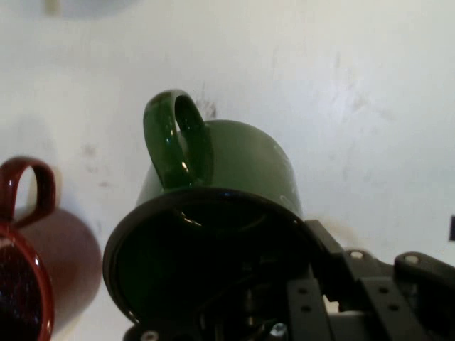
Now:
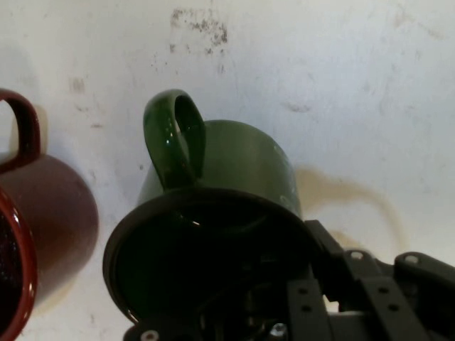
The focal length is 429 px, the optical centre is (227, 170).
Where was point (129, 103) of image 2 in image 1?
[133, 165]
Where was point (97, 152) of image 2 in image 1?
[104, 206]
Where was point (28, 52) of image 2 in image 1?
[50, 121]
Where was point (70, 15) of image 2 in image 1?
[87, 92]
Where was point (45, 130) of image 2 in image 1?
[60, 186]
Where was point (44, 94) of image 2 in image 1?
[61, 156]
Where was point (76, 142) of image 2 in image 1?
[86, 197]
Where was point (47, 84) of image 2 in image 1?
[64, 148]
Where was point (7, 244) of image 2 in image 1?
[20, 285]
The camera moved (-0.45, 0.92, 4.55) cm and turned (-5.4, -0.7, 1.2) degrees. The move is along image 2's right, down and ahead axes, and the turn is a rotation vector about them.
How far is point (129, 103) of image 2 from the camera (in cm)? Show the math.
In image 1: (133, 165)
Lens distortion: small
Without the rotation = (133, 165) rotated by (5.4, 0.7, -1.2) degrees = (137, 126)
Shift in y = 126 − 103 = 23 px
Pixels from centre = 126 − 170 = -44 px
Depth = (focal length × move down − pixels from centre × move ahead) ÷ shift = (429 × 0.92 − (-44) × 4.55) ÷ 23 = (394.68 − (-200.2)) ÷ 23 = 594.88 ÷ 23 = 25.9 cm
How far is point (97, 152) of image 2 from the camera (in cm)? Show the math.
In image 1: (104, 206)
Lens distortion: small
Without the rotation = (104, 206) rotated by (5.4, 0.7, -1.2) degrees = (110, 168)
Shift in y = 168 − 152 = 16 px
Pixels from centre = 168 − 170 = -2 px
Depth = (focal length × move down − pixels from centre × move ahead) ÷ shift = (429 × 0.92 − (-2) × 4.55) ÷ 16 = (394.68 − (-9.1)) ÷ 16 = 403.78 ÷ 16 = 25.2 cm
